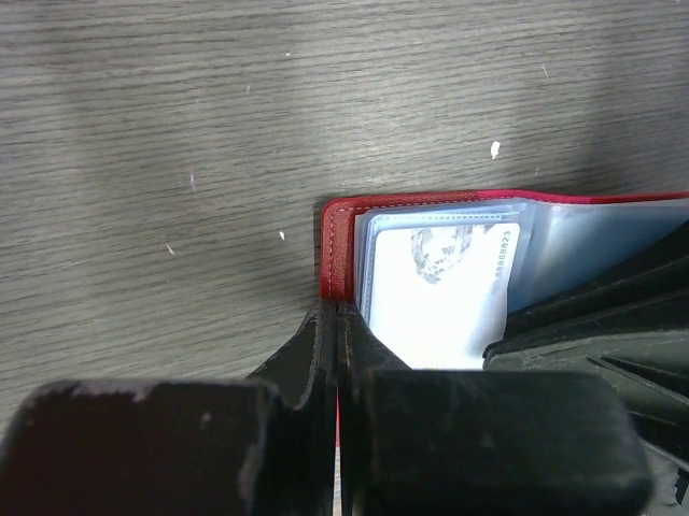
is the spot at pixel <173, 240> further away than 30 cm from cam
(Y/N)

N

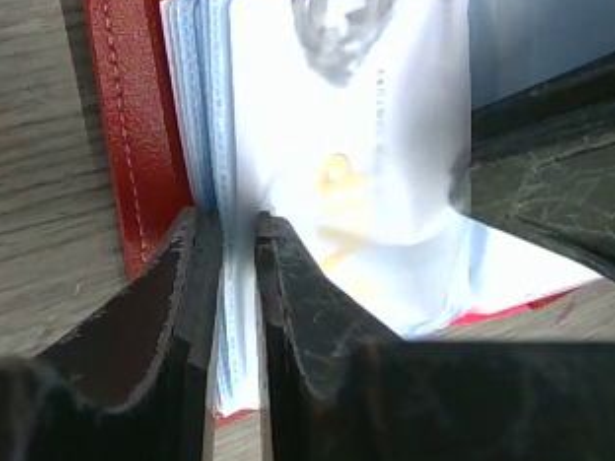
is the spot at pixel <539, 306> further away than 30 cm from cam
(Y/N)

N

